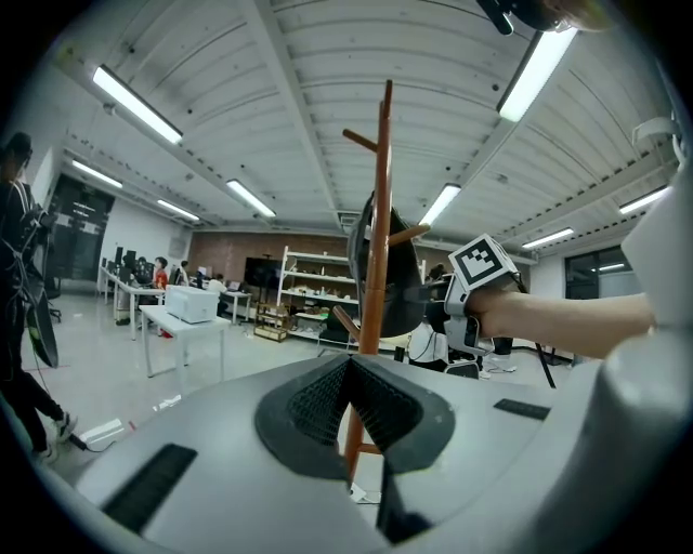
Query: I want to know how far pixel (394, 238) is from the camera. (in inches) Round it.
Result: 10
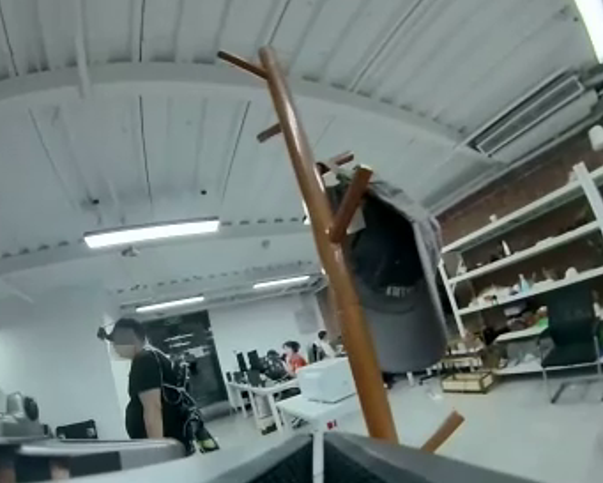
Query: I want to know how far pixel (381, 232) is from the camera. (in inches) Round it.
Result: 13
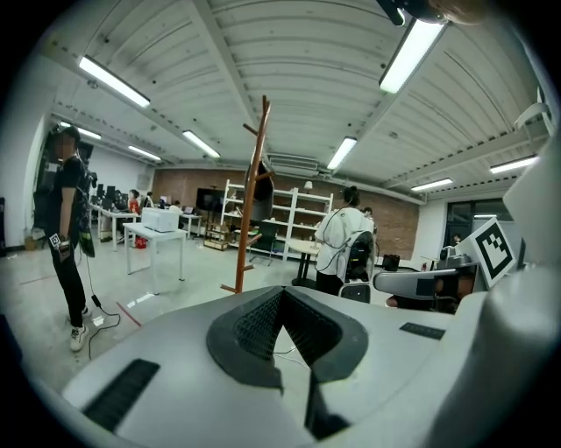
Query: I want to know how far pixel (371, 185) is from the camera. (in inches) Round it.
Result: 149
